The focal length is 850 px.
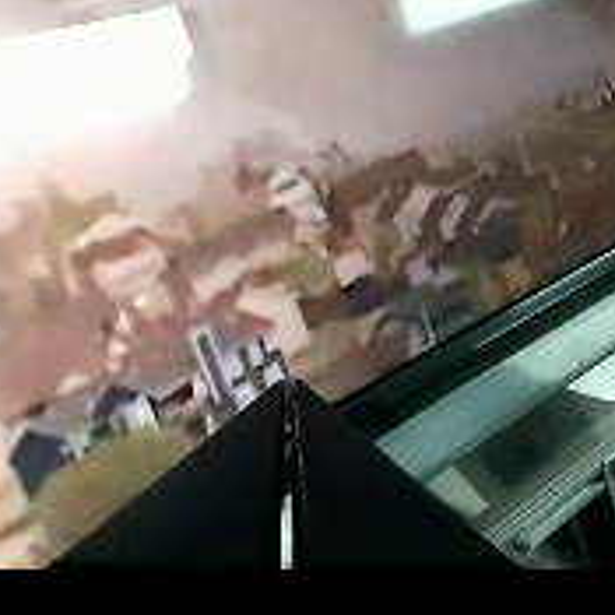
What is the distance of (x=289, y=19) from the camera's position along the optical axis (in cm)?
48.2

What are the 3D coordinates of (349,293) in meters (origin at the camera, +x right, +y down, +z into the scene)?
(0.025, -0.008, 0.499)

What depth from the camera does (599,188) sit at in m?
0.619

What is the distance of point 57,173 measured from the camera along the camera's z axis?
0.408m

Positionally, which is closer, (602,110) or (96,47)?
(96,47)

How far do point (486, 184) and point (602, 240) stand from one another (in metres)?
0.118

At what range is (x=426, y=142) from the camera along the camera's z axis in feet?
1.751

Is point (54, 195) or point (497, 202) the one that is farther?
point (497, 202)

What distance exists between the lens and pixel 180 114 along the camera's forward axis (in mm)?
444

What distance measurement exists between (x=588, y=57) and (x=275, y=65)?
26.7cm

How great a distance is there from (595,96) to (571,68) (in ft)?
0.100

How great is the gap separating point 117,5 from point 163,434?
222mm

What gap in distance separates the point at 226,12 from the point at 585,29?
11.60 inches

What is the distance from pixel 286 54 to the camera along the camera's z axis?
0.480 m

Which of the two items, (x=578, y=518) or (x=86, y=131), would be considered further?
(x=578, y=518)

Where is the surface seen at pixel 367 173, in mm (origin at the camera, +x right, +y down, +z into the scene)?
(36, -80, 508)

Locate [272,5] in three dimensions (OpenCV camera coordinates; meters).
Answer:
(-0.020, -0.172, 0.476)

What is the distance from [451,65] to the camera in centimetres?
54.6

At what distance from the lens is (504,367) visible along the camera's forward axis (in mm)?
566

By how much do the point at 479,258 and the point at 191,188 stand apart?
0.208 meters

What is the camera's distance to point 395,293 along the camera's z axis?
1.699 feet
